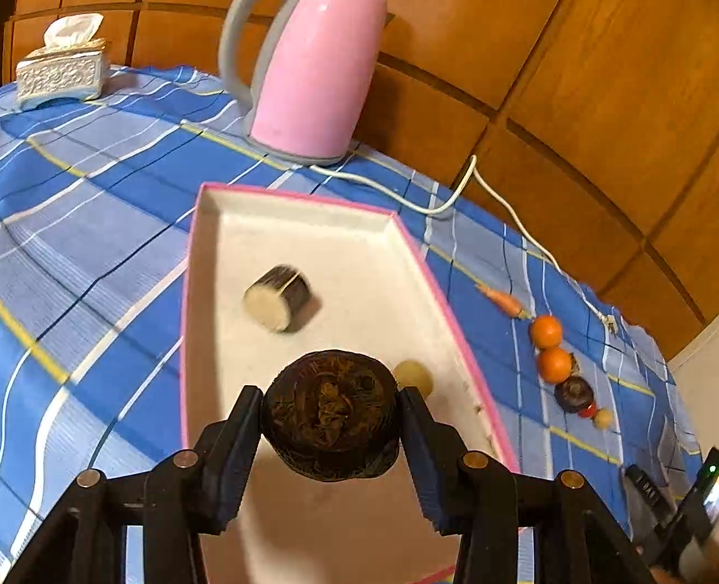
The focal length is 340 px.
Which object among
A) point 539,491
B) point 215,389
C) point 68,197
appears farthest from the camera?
point 68,197

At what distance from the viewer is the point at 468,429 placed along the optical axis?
0.729 ft

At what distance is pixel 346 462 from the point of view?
0.307ft

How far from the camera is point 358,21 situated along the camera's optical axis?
0.939ft

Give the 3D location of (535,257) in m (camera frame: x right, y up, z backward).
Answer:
(0.290, 0.058, -0.503)

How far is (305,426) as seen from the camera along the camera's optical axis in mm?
96

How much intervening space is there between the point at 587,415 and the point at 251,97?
0.540 metres

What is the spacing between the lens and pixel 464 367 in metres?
0.240

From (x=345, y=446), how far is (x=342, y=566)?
105 mm

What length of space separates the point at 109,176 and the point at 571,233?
0.709 meters

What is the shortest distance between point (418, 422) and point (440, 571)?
0.433 feet

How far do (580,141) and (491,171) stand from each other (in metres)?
0.175

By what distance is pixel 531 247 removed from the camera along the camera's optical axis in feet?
1.693

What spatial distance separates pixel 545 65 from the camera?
0.386 metres

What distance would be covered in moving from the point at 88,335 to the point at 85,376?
0.029m

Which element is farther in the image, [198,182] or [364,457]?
[198,182]

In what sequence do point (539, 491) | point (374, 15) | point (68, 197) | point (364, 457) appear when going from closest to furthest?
point (539, 491) < point (364, 457) < point (68, 197) < point (374, 15)

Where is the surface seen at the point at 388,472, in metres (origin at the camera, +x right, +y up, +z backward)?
(0.019, -0.107, -0.183)

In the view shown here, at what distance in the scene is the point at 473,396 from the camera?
0.227 metres

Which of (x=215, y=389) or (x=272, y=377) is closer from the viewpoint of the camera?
(x=215, y=389)

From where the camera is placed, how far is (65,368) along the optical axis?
138 mm

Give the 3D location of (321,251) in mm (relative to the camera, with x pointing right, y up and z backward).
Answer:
(-33, 35, -296)

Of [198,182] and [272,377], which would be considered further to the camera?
[198,182]
